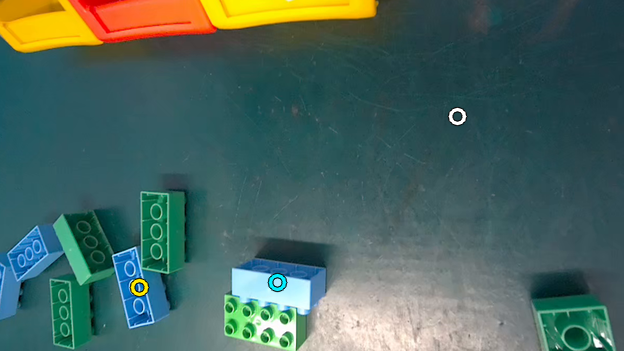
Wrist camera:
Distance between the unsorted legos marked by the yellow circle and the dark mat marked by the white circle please The distance from the unsorted legos marked by the yellow circle to the dark mat marked by the white circle is 28.6 cm.
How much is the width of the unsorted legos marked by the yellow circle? From the image, the width of the unsorted legos marked by the yellow circle is estimated at 4.2 cm.
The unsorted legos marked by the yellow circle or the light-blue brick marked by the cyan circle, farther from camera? Of the unsorted legos marked by the yellow circle and the light-blue brick marked by the cyan circle, the camera is farther from the unsorted legos.
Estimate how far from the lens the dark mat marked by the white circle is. The dark mat marked by the white circle sits 22.5 cm from the camera.
